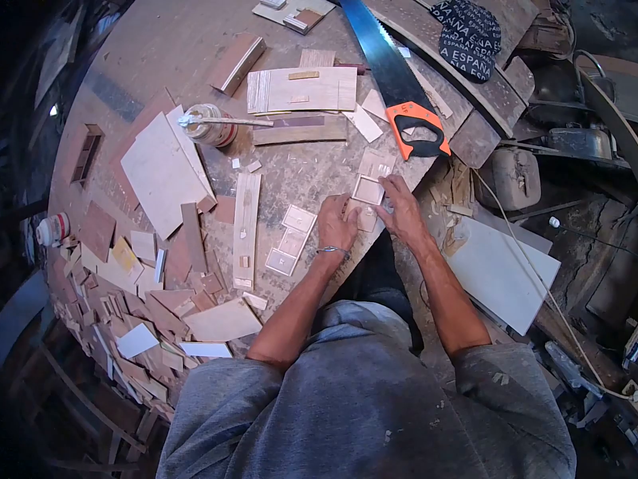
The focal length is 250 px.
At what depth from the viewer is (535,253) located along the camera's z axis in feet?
2.252

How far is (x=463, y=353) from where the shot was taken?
0.986 feet

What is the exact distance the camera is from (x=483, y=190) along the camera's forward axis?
3.488ft

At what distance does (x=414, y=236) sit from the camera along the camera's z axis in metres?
0.433

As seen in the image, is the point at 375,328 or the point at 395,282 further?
the point at 395,282

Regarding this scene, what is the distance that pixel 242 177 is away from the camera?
1.679ft

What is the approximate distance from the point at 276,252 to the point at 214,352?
372 millimetres

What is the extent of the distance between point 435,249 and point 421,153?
0.715ft

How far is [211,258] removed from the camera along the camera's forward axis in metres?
0.564

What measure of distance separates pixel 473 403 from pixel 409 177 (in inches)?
18.22

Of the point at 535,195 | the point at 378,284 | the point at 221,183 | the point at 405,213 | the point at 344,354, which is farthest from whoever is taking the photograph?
the point at 535,195

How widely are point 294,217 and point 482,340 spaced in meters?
0.437

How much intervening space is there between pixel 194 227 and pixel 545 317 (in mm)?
1293

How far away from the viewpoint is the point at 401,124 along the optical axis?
0.457 meters

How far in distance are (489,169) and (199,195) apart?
1.198 metres

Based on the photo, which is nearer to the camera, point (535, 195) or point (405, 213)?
point (405, 213)

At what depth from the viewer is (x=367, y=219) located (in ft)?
1.751

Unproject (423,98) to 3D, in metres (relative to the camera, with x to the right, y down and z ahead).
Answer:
(0.219, -0.317, 0.441)

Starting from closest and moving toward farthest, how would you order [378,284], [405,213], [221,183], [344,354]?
[344,354], [405,213], [221,183], [378,284]

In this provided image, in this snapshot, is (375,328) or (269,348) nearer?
(269,348)

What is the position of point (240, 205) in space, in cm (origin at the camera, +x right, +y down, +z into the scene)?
(-17.6, -7.5, 52.4)

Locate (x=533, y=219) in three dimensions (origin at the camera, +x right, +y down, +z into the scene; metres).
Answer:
(1.273, -0.136, 1.049)

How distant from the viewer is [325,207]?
18.94 inches
